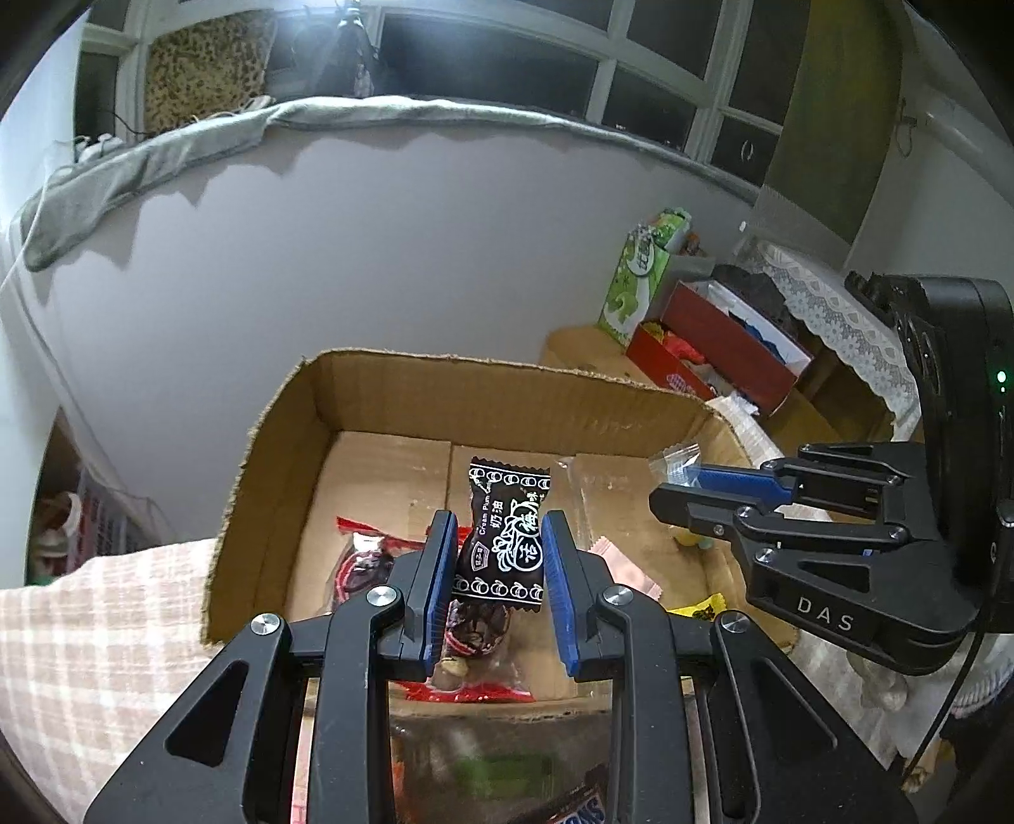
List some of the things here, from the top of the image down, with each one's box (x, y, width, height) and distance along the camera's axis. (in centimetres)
- green white carton: [598, 209, 93, 138], 71.8 cm
- red box: [660, 285, 137, 129], 63.0 cm
- red box: [626, 325, 90, 75], 71.2 cm
- cardboard box: [203, 351, 544, 367], 23.6 cm
- pink candy packet: [589, 536, 73, 65], 19.3 cm
- yellow candy packet: [667, 593, 61, 28], 17.6 cm

